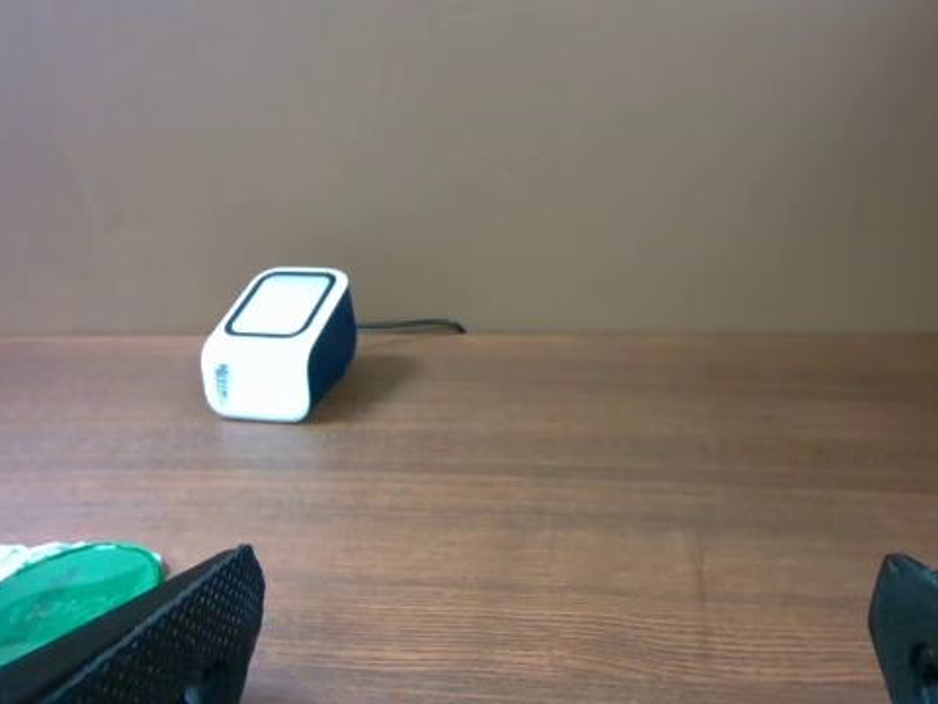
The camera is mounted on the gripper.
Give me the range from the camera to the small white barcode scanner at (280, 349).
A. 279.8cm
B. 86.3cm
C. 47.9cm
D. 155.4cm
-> C. 47.9cm
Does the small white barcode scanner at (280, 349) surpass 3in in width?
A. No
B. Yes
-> B. Yes
